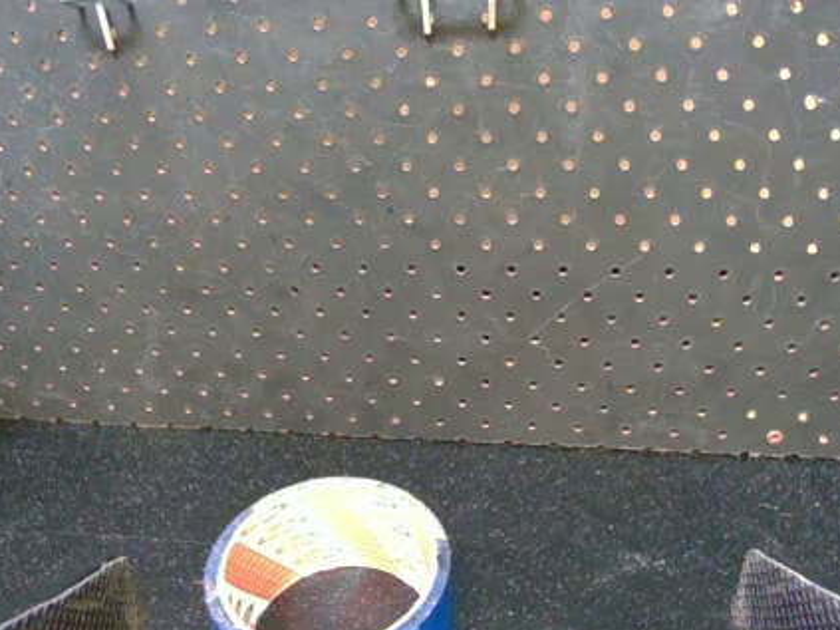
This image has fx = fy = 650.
**Question:** am I lined up on the pegboard at (620, 225) to within 4 centimeters
**Answer:** No.

**Question:** Along the line the hand is pointing, how far ahead of the fingertips does the pegboard at (620, 225) lie? (Unit: centimetres) Roughly is fine. Number only.
**Answer:** 23

